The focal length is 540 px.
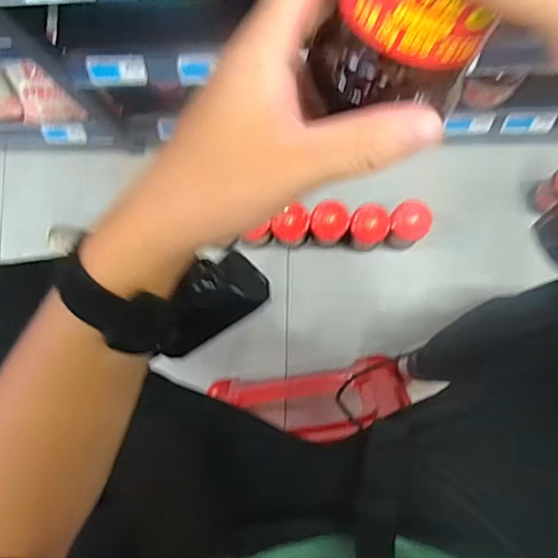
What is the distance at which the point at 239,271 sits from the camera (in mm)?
292

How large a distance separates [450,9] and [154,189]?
12.7cm

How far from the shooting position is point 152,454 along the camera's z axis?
499 millimetres

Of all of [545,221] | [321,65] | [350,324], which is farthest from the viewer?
[350,324]

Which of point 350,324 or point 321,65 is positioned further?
point 350,324

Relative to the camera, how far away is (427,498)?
442mm

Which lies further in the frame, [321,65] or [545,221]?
[545,221]

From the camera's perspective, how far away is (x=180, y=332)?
0.293 m

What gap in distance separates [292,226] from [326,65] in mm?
710

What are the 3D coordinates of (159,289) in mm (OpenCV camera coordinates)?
(-56, 5, 244)

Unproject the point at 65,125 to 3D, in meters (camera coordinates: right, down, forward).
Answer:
(-0.396, -0.282, 0.968)

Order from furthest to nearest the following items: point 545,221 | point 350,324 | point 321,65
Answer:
point 350,324
point 545,221
point 321,65

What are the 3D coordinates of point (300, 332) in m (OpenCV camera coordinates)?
(0.037, 0.101, 1.013)

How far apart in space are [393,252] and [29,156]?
811 millimetres

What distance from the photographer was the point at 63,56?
73.8 cm

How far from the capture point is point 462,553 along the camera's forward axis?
0.430 metres

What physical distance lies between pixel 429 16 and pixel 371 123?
3.9 cm

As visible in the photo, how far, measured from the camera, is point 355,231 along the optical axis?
92.3 cm

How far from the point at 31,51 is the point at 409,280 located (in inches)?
28.46

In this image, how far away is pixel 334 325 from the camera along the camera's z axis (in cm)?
98.1

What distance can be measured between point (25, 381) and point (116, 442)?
0.076 metres

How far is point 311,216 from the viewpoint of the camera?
3.015ft
